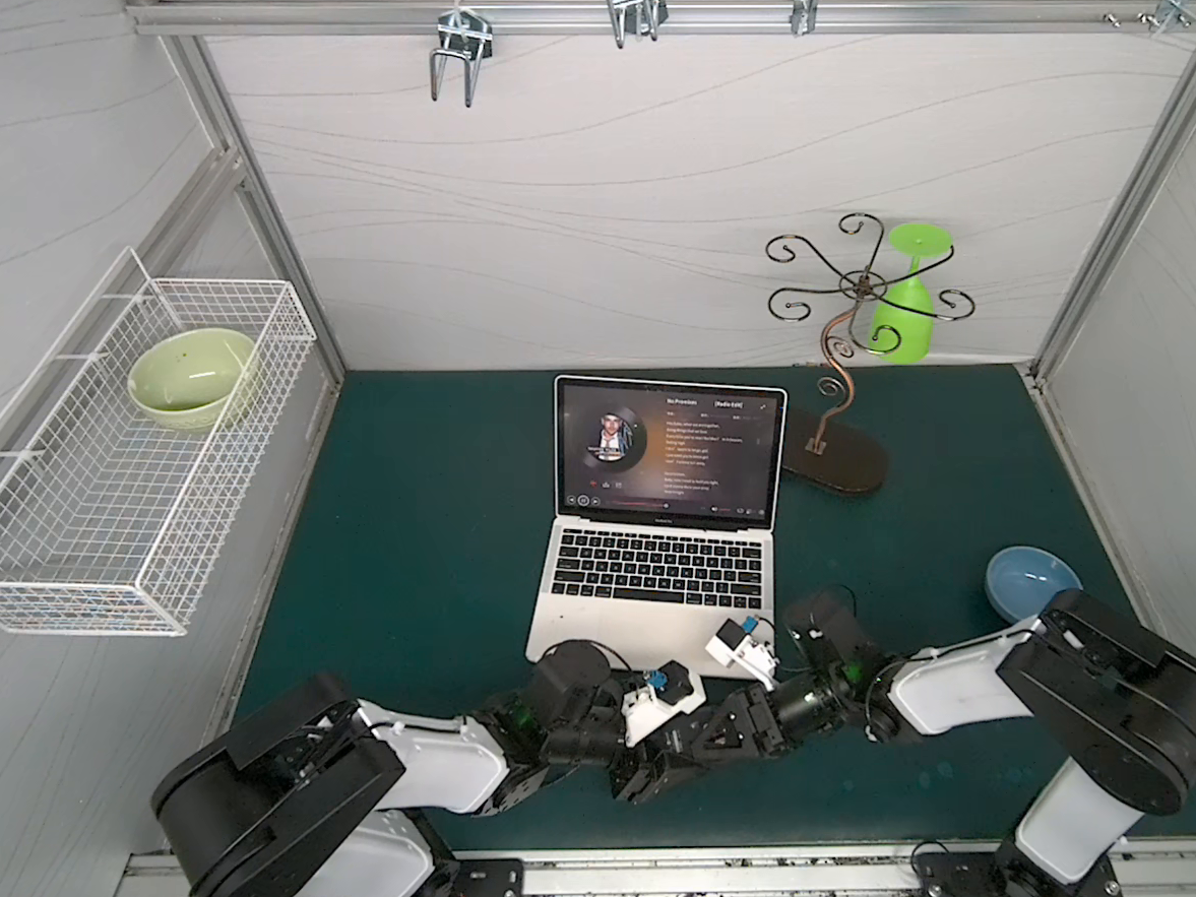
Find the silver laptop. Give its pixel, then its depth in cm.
(665, 540), 101.9 cm
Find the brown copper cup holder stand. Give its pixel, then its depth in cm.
(869, 289), 88.7 cm
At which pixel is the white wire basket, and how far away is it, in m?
(165, 412), 0.671 m
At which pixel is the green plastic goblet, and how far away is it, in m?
(902, 310), 0.861 m
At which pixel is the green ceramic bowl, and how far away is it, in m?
(184, 381), 0.748 m
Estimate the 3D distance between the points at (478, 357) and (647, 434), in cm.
41.5
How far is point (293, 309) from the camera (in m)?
0.788
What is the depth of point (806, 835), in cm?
79.5
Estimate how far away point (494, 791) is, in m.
0.636
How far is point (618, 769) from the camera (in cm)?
76.0
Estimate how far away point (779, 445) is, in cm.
98.8
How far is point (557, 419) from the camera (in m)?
0.995
